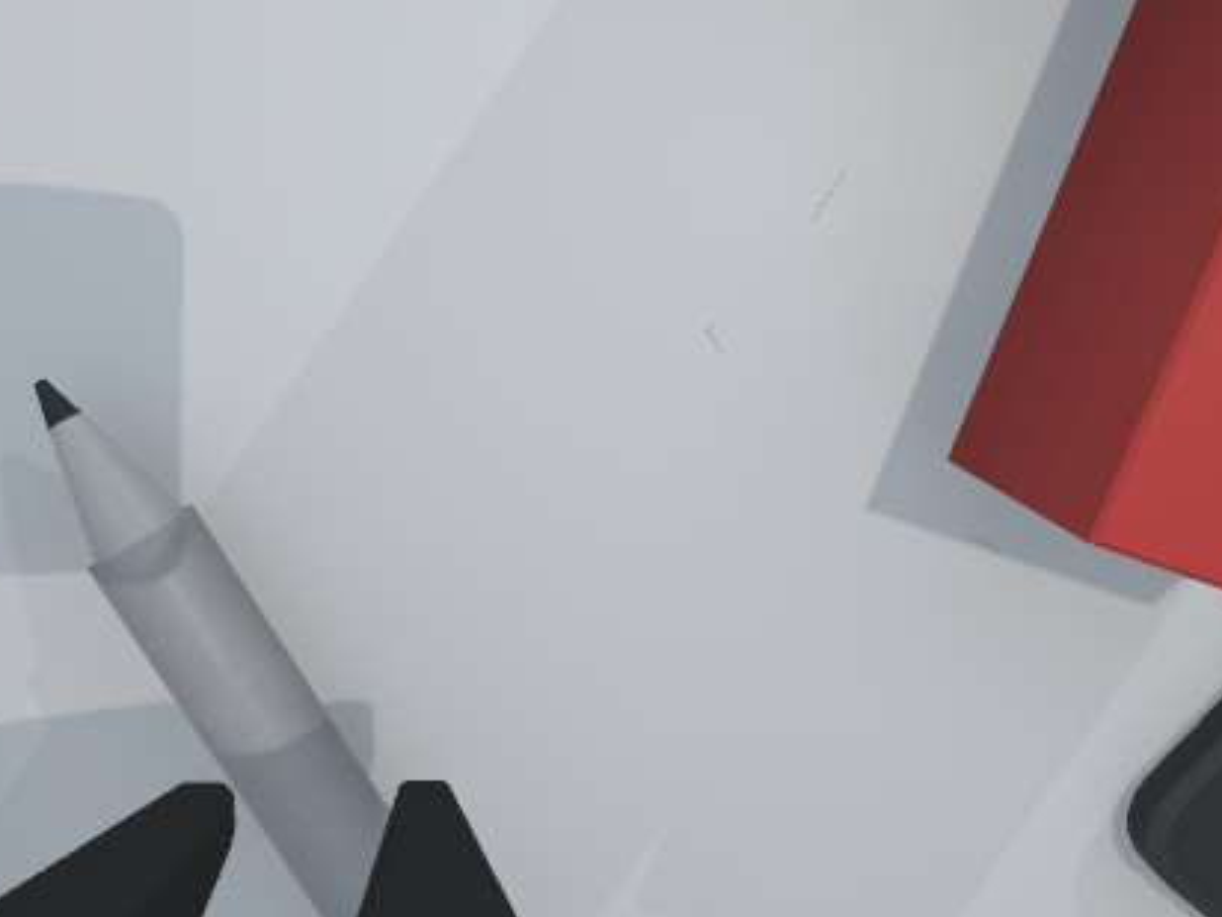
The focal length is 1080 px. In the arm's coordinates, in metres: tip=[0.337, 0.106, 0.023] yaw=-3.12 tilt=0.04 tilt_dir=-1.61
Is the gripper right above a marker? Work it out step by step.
Marker: pixel (223, 669)
Where the gripper would land: (372, 670)
Gap right in the image ≈ -0.016 m
Gap up in the image ≈ 0.007 m
Image right, in the arm's axes = (cos(yaw), sin(yaw)) = (cos(-3.12), sin(-3.12)) = (-1.000, -0.022)
Image up, in the arm's axes = (-sin(yaw), cos(yaw)) = (0.022, -1.000)
Move = gap right × image right + gap up × image up = -0.016 × (-1.000, -0.022) + 0.007 × (0.022, -1.000) = (0.016, -0.007) m
Goal = tip + move = (0.337, 0.106) + (0.016, -0.007) = (0.353, 0.099) m
Length of the move = √(0.016² + (-0.007)²) = 0.017 m
Lined up (within 0.02 m)? 0.017 < 0.02, so yes
